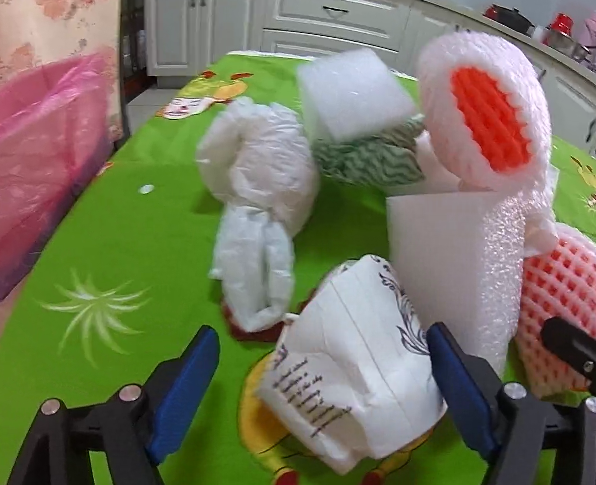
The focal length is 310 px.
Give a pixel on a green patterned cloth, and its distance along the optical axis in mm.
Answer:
(370, 159), 163 mm

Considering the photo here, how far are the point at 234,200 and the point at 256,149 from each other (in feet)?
0.097

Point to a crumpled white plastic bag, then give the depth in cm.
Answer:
(259, 184), 15.6 cm

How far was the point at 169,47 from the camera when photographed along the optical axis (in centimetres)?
149.2

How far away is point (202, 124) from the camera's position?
10.49 inches

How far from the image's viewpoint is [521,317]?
14.0cm

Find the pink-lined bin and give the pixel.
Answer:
(2,174)

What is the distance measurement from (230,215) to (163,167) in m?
0.105

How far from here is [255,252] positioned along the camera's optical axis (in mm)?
142

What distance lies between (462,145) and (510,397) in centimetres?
8.1

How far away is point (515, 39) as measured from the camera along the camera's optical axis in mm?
1078

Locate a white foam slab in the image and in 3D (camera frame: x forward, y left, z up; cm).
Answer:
(355, 94), at (15.6, -3.0, 8.2)

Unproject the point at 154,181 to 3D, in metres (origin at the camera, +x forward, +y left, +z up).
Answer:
(0.211, 0.107, 0.045)

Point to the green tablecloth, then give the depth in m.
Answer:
[133, 240], 0.176 m

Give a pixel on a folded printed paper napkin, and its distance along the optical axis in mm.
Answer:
(355, 371), 85 mm

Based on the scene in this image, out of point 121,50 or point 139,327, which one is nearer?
point 139,327

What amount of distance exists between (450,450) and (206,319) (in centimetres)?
13.9

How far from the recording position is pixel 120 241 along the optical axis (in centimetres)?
17.4

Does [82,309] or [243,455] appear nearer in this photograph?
[243,455]

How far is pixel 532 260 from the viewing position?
135 millimetres

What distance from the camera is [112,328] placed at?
0.456 ft

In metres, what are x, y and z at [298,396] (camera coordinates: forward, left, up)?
(0.092, 0.001, -0.050)

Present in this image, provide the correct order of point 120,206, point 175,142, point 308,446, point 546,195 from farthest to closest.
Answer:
point 175,142 → point 120,206 → point 546,195 → point 308,446
